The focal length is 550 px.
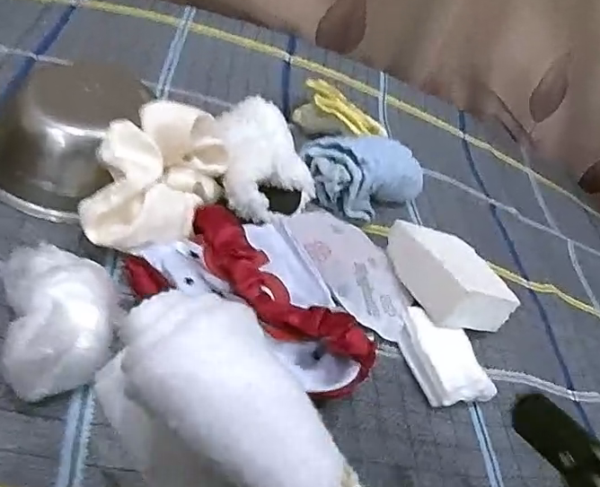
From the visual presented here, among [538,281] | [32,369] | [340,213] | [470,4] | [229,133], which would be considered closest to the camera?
[32,369]

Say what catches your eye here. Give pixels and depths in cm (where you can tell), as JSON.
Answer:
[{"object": "rolled white towel", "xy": [224, 414], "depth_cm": 10.4}, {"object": "clear plastic wad", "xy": [54, 317]}, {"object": "red-and-white garment", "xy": [260, 281], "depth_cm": 25.7}, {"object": "steel bowl", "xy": [64, 147], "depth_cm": 26.5}, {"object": "cream scrunchie", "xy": [154, 174], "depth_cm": 26.2}]

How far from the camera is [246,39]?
501 millimetres

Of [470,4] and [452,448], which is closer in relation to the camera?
[452,448]

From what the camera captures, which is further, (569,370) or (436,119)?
(436,119)

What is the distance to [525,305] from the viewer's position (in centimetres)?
39.5

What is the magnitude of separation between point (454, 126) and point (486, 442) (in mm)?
395

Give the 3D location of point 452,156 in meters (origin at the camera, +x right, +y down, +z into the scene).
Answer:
(0.150, -0.091, 0.535)

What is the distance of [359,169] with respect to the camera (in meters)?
0.340

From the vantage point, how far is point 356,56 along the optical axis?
0.561 metres

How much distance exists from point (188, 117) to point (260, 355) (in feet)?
0.612

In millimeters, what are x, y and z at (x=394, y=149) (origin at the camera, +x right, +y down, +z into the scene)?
(67, -69, 392)

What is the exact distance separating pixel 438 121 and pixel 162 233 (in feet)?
1.303

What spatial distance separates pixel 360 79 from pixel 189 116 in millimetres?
312

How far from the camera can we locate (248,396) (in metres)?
0.107

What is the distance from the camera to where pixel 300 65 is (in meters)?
0.514

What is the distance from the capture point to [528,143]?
26.00 inches

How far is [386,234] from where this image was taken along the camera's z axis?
1.247ft
